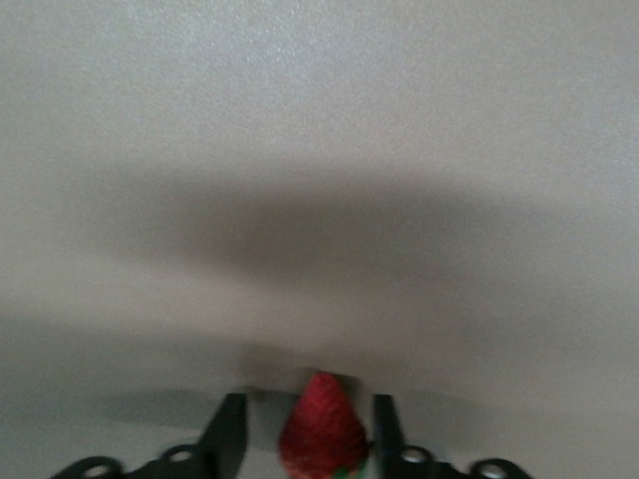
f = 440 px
Depth estimate for the red strawberry, please. 137mm
From the viewpoint of this shot, is the spot at pixel 525,308 under 320mm away? yes
